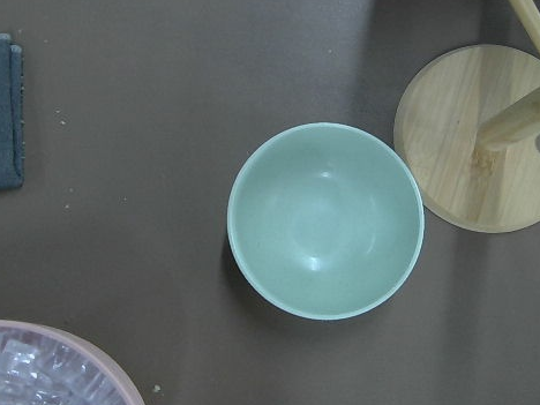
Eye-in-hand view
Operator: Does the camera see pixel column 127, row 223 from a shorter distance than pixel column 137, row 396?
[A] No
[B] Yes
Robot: [A]
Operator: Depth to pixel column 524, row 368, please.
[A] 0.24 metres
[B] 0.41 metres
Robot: [B]
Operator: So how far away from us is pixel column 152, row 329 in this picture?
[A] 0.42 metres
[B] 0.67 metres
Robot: [A]
